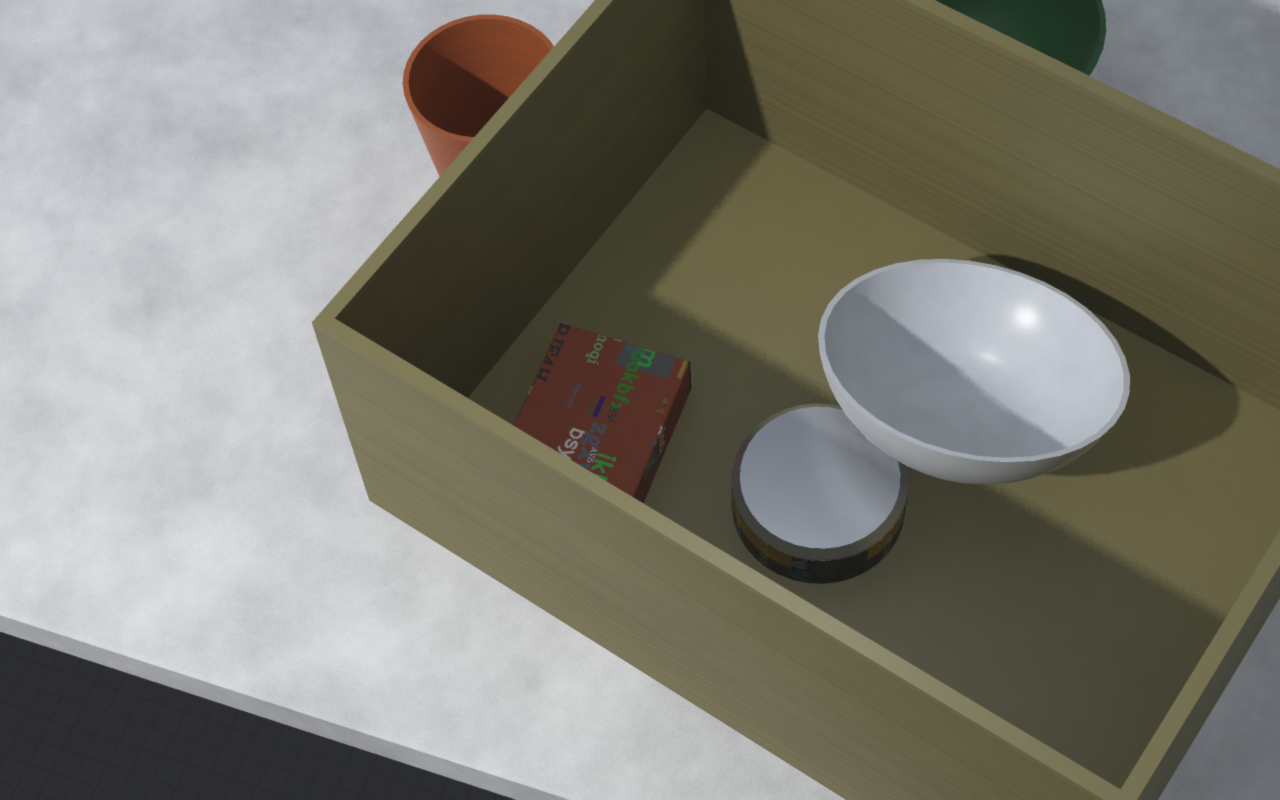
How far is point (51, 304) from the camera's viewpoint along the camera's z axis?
1189 millimetres

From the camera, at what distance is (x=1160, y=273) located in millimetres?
1095

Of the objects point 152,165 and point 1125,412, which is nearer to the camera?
point 1125,412

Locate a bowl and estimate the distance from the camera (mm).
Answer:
(971, 369), 1126 mm

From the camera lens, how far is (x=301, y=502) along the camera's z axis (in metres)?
1.124

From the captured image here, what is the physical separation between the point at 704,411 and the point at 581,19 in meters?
0.212

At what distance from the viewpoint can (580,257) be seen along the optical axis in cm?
118.2

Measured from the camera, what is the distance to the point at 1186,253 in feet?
3.509

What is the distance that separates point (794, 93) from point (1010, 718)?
0.344 metres

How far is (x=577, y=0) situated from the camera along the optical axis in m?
1.276

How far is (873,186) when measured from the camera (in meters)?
1.190

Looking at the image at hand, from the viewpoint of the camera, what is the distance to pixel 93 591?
3.622ft

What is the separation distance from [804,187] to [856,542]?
23.2 centimetres

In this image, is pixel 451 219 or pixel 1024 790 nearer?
pixel 1024 790

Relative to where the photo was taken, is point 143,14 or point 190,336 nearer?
point 190,336

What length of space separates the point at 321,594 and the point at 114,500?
0.122 meters

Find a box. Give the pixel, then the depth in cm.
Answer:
(607, 406), 110.7 cm

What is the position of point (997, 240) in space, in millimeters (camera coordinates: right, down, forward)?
(185, -83, 1158)

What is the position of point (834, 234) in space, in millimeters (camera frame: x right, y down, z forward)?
(103, -88, 1186)
